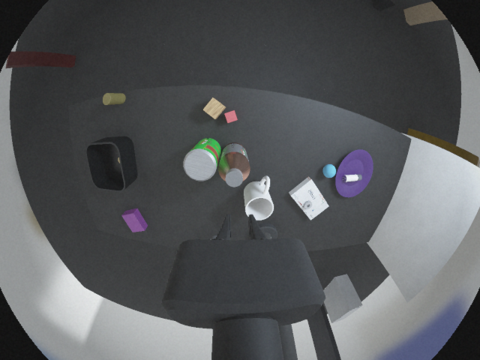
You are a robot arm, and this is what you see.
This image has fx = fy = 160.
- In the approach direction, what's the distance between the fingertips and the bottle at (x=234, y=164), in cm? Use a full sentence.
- Depth-wise, along the approach, the bottle at (x=234, y=164) lies in front of the fingers by 13.0 cm.
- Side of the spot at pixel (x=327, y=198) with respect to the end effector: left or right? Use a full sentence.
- Aligning the TCP with the spot at pixel (x=327, y=198) requires a shift to the right.
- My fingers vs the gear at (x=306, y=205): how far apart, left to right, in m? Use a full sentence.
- The sideways correction needed to align the end effector with the gear at (x=306, y=205) is 0.208 m to the right.
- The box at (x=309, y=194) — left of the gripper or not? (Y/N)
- N.
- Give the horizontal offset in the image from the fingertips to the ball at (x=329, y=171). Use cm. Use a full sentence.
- The lateral shift required before the jaws line up with the ball at (x=329, y=171) is 25.9 cm to the right.
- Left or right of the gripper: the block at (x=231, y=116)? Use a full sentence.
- To reach the block at (x=231, y=116), the hand has to go left.
